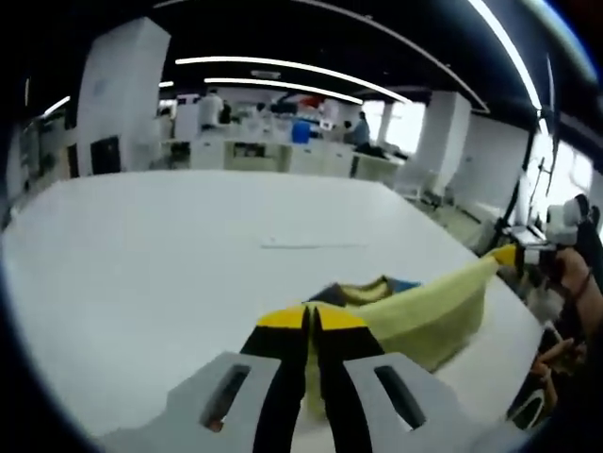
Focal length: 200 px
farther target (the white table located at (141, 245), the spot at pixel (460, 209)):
the spot at pixel (460, 209)
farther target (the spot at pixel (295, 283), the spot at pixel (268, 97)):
the spot at pixel (268, 97)
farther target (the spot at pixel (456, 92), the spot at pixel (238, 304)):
the spot at pixel (456, 92)
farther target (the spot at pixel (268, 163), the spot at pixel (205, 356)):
the spot at pixel (268, 163)
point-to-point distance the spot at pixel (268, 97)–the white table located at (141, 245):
20.5ft
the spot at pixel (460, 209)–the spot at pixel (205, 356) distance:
16.2ft
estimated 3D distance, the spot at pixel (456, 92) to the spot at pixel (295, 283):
14.7ft
